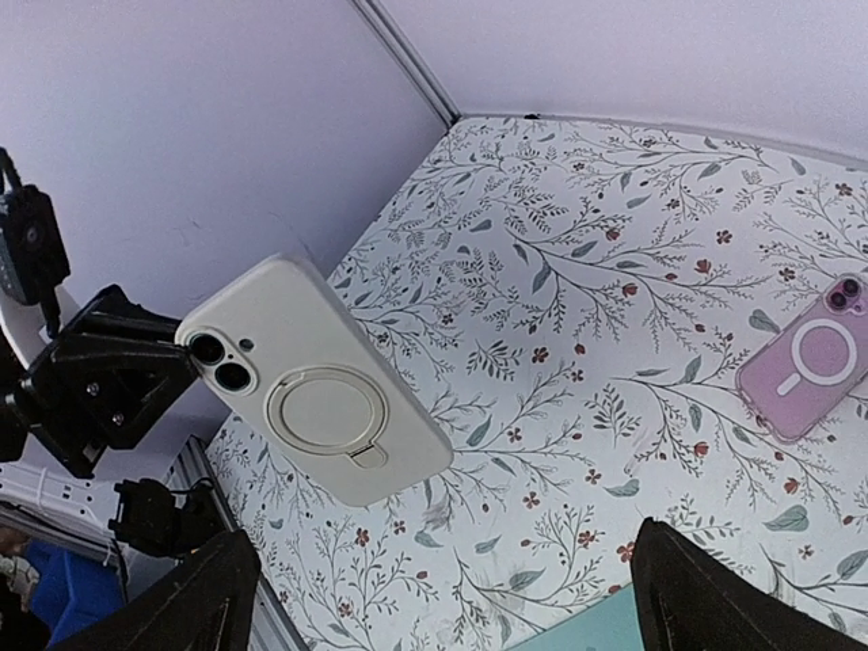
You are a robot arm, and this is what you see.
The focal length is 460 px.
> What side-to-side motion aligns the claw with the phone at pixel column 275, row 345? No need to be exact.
left: 0.07 m
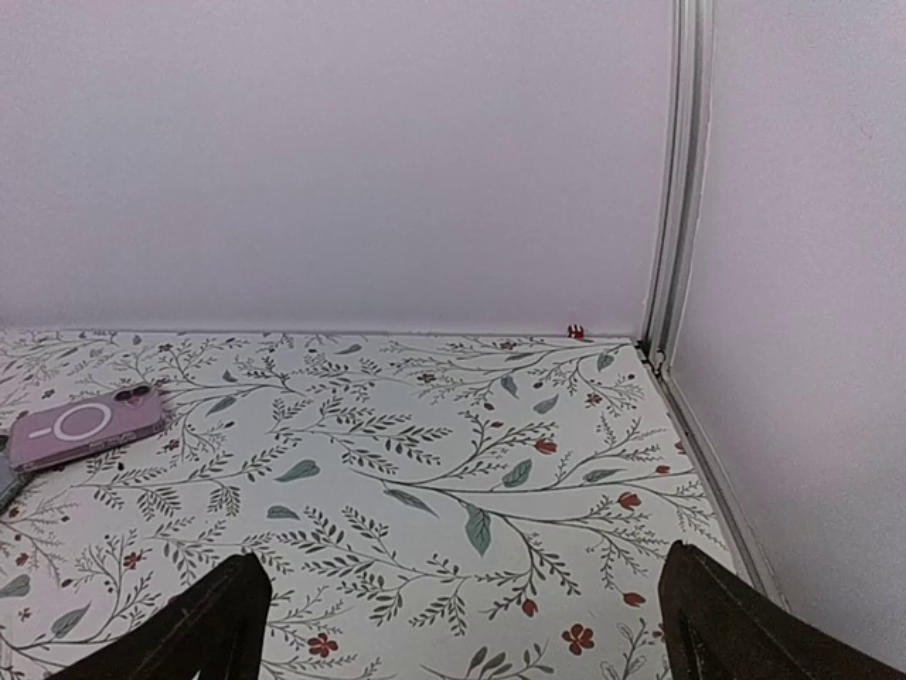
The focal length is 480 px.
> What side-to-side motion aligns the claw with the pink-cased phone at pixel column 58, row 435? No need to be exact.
left: 0.33 m
